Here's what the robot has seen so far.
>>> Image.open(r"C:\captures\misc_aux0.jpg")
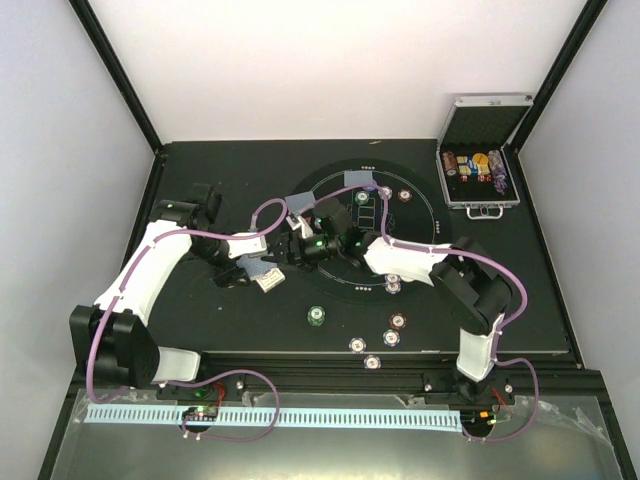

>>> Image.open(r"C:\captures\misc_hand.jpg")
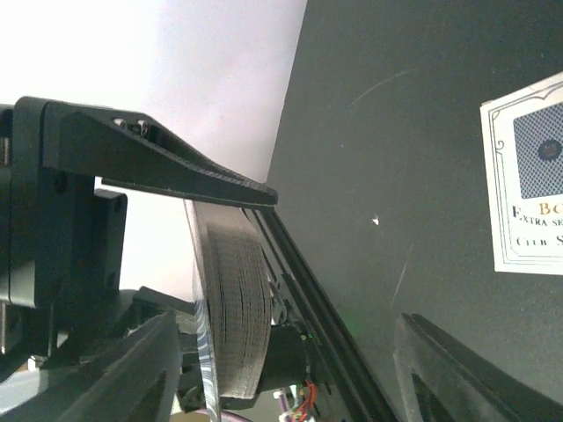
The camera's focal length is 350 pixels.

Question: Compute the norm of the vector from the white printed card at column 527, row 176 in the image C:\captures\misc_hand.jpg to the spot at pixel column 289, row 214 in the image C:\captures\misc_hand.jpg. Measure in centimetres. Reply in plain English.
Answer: The estimated distance from the spot at pixel column 289, row 214 in the image C:\captures\misc_hand.jpg to the white printed card at column 527, row 176 in the image C:\captures\misc_hand.jpg is 31.2 cm.

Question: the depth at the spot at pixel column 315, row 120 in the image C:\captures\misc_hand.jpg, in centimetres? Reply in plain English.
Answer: Seen from the camera, the spot at pixel column 315, row 120 in the image C:\captures\misc_hand.jpg lies at a depth of 39.2 cm.

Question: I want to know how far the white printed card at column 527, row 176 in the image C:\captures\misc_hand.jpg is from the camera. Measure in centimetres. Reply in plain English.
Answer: Seen from the camera, the white printed card at column 527, row 176 in the image C:\captures\misc_hand.jpg lies at a depth of 16.1 cm.

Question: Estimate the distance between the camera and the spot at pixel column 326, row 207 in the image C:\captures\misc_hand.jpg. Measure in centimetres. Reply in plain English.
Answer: The spot at pixel column 326, row 207 in the image C:\captures\misc_hand.jpg is at a depth of 36.8 cm.

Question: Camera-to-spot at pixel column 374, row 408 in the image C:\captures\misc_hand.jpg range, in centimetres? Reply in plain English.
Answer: The spot at pixel column 374, row 408 in the image C:\captures\misc_hand.jpg lies at roughly 29.2 cm from the camera.

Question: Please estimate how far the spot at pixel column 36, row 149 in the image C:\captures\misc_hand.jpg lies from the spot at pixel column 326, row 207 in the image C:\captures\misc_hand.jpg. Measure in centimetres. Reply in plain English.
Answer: Between the spot at pixel column 36, row 149 in the image C:\captures\misc_hand.jpg and the spot at pixel column 326, row 207 in the image C:\captures\misc_hand.jpg, the distance is 29.4 cm.

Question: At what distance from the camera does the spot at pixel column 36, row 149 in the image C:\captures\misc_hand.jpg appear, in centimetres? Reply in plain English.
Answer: From where the picture was taken, the spot at pixel column 36, row 149 in the image C:\captures\misc_hand.jpg is about 10.2 cm away.

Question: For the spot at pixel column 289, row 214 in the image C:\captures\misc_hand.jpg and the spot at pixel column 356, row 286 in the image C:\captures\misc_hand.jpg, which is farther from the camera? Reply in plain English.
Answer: As for the spot at pixel column 289, row 214 in the image C:\captures\misc_hand.jpg and the spot at pixel column 356, row 286 in the image C:\captures\misc_hand.jpg, the farther away is the spot at pixel column 289, row 214 in the image C:\captures\misc_hand.jpg.

